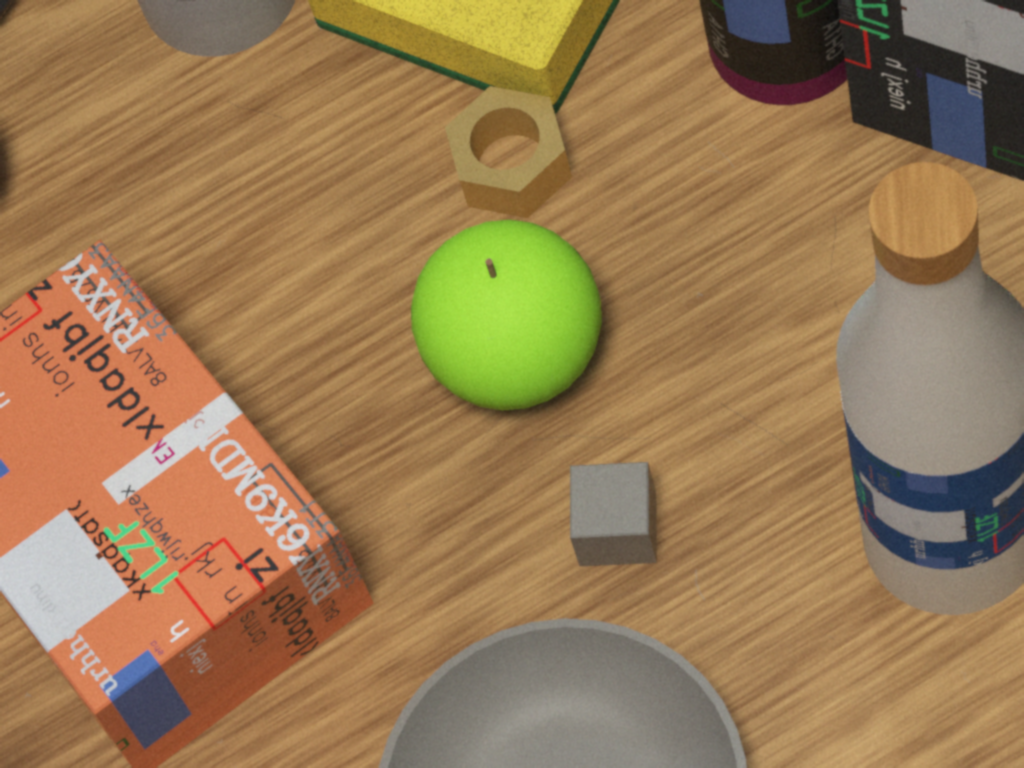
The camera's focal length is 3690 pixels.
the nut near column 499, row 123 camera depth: 4 feet
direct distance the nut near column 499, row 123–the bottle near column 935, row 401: 1 foot
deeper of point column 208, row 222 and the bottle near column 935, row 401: Point column 208, row 222
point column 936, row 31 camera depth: 4 feet
